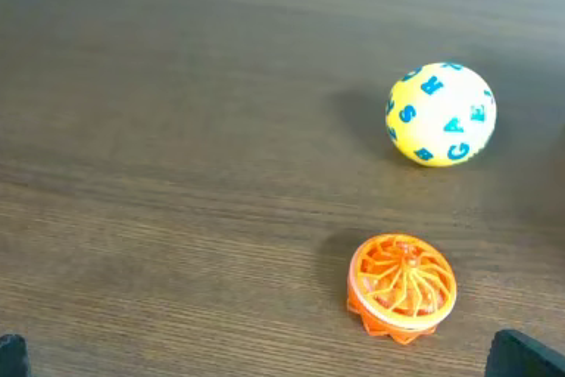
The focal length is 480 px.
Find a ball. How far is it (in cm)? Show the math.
Pixel: (442, 102)
Edge pixels: (386, 114), (495, 114)
Size in pixels = 495 − 386 = 109 px
Real size ≈ 6.3 cm
Distance = focal length × real size / size in pixels = 480 × 6.3 / 109 = 27.7 cm
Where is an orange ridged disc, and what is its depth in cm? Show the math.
Pixel: (402, 282)
Edge pixels: (401, 234), (401, 343)
Size in pixels = 343 − 234 = 109 px
Real size ≈ 5.4 cm
Distance = focal length × real size / size in pixels = 480 × 5.4 / 109 = 23.8 cm
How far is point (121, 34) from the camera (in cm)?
41.5
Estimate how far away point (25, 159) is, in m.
0.31
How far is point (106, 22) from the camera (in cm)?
42.7
